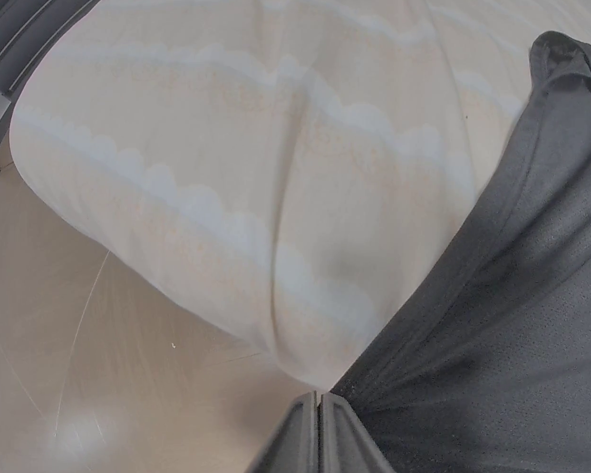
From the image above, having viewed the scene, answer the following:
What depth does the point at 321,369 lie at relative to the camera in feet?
0.302

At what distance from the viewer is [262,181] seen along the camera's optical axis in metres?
0.102

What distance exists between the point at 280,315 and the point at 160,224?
0.069 metres

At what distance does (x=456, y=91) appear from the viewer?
0.107 meters

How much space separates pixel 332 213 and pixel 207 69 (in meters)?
0.113

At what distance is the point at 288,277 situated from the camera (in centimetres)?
9.3

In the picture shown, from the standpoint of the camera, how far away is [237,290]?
3.79 inches

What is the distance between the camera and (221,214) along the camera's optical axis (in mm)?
101

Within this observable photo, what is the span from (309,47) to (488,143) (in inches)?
4.17

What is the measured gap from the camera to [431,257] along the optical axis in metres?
0.088

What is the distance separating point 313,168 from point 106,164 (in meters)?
0.115

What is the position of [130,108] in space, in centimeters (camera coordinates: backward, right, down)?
(-12.7, -9.9, -7.9)

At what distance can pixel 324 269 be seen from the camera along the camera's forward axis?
0.091m

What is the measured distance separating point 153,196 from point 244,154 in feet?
0.154

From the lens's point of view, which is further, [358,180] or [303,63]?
[303,63]

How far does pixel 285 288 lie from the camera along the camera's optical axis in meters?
0.092

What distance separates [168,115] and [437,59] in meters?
0.150

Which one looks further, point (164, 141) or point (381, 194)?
point (164, 141)

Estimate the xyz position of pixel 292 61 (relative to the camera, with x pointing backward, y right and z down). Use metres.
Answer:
(-0.119, -0.003, -0.093)

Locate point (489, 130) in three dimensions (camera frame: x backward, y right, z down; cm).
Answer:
(-10.0, 9.6, -5.7)
